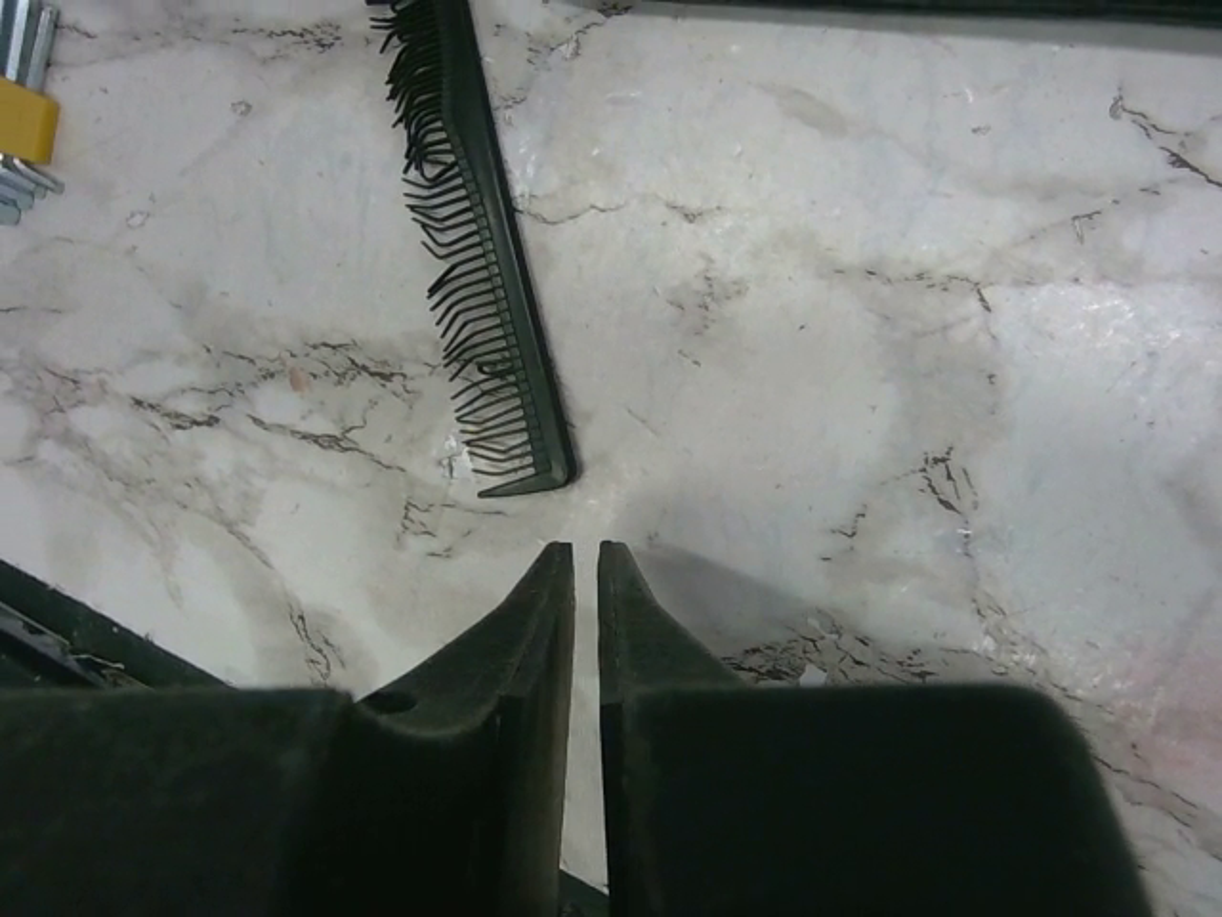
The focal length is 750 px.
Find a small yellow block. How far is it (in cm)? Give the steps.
Location: (31, 106)
Opposite edges: (29, 90), (29, 161)
Span in pixels = 161 − 90 = 71 px
Actual span ≈ 1.8 cm
Distance = focal length × actual span ÷ span in pixels = 750 × 1.8 ÷ 71 = 19.0 cm
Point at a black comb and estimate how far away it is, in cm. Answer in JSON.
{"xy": [506, 402], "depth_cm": 17.3}
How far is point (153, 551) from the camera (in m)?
0.211
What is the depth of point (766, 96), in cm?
14.9
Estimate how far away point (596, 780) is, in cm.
18.0
